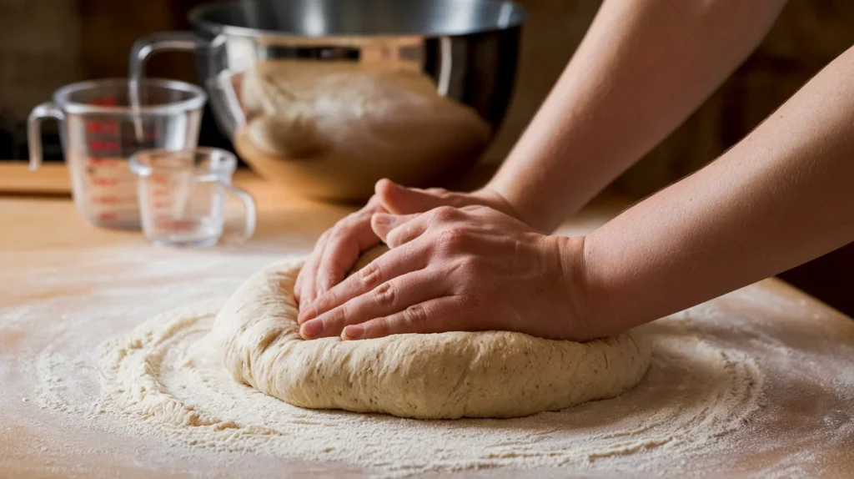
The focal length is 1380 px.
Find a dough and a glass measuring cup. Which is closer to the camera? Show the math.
Dough: at (413, 363), depth ≈ 84.4 cm
Glass measuring cup: at (116, 138), depth ≈ 120.4 cm
Depths: 84.4 < 120.4
Closer: dough
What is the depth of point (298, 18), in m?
1.411
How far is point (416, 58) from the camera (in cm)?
119.7
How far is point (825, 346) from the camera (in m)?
0.966
